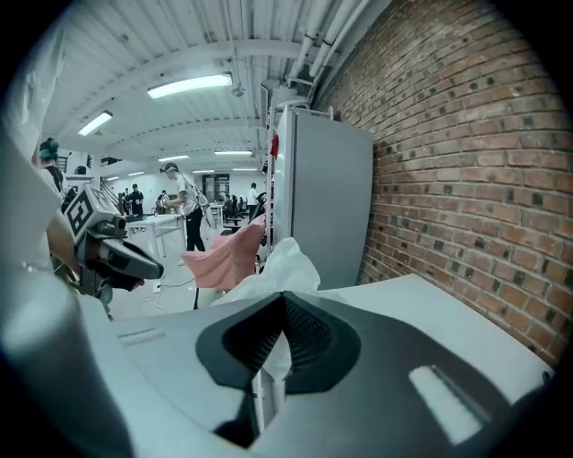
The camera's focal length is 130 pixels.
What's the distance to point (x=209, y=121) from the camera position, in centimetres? 308.1 cm
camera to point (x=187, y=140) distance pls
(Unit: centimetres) 366.2 cm
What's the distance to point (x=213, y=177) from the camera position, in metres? 4.093 m
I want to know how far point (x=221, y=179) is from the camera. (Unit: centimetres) 412.4 cm
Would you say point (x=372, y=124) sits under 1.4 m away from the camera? yes
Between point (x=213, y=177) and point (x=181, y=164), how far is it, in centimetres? 155.7 cm
